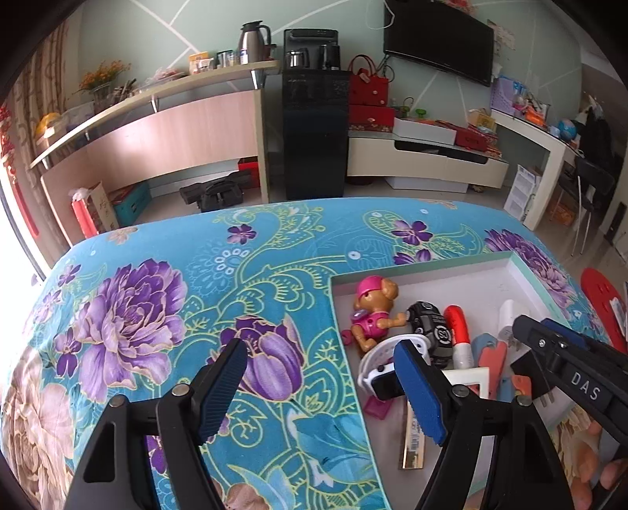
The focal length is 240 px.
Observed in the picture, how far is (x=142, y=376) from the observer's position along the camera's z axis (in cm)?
17.7

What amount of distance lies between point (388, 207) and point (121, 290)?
425 mm

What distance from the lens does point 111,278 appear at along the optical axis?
263 millimetres

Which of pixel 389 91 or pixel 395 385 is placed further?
pixel 389 91

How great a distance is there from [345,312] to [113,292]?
0.311 metres

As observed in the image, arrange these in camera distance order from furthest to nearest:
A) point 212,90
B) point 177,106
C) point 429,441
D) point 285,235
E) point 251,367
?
1. point 212,90
2. point 177,106
3. point 285,235
4. point 251,367
5. point 429,441

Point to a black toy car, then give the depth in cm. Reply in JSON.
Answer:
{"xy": [428, 324], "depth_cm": 19.5}

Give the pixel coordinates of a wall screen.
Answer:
(439,43)

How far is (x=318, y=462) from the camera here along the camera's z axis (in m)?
0.141

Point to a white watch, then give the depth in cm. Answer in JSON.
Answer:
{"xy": [378, 371], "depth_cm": 15.1}

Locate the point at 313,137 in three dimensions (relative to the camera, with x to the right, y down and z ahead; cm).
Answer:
(-2.3, -67.8, 103.6)

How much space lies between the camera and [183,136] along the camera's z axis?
1.012m

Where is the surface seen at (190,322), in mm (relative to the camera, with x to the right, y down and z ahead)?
(-136, 49, 226)

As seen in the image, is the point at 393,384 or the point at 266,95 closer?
the point at 393,384

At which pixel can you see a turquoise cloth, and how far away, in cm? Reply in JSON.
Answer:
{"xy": [204, 275], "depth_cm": 27.1}

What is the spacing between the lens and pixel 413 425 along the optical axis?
141 mm

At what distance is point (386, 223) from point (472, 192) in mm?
1714

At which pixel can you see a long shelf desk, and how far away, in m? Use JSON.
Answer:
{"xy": [157, 130], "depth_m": 0.930}

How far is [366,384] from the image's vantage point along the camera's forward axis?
0.162 m

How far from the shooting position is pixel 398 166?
122.9 centimetres

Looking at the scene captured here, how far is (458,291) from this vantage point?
10.06 inches

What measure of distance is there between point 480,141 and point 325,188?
122.1cm

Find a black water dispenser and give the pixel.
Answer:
(316, 130)
